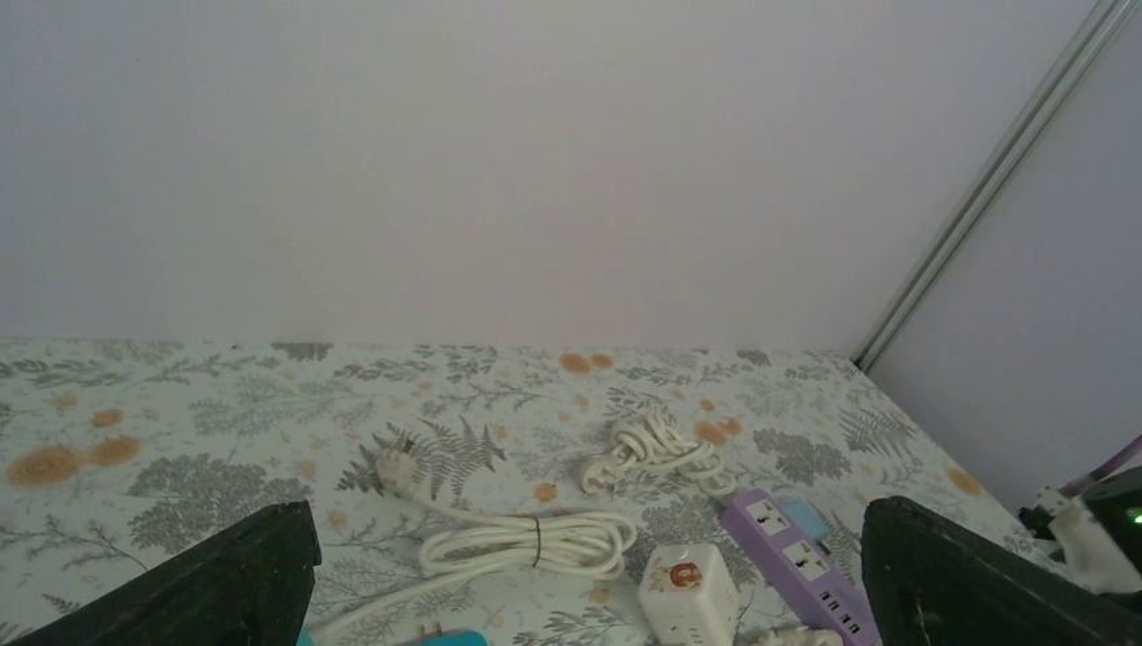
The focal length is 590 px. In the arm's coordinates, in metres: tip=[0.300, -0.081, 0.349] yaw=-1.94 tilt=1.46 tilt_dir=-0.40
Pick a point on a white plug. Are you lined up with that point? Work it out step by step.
White plug: at (687, 592)
Where the gripper would land if lowered vertically: below the picture
Gap right in the picture ≈ 0.160 m
Gap up in the picture ≈ 0.190 m
Picture right, in the arm's axes = (cos(yaw), sin(yaw)) = (cos(-1.94), sin(-1.94)) = (-0.361, -0.933)
Picture up, in the arm's axes = (-sin(yaw), cos(yaw)) = (0.933, -0.361)
Move = gap right × picture right + gap up × picture up = 0.160 × (-0.361, -0.933) + 0.190 × (0.933, -0.361) = (0.120, -0.218) m
Target = tip + move = (0.300, -0.081) + (0.120, -0.218) = (0.420, -0.299) m
Distance to move = √(0.120² + (-0.218)²) = 0.249 m
Lined up (within 0.02 m)? 0.249 ≥ 0.02, so no
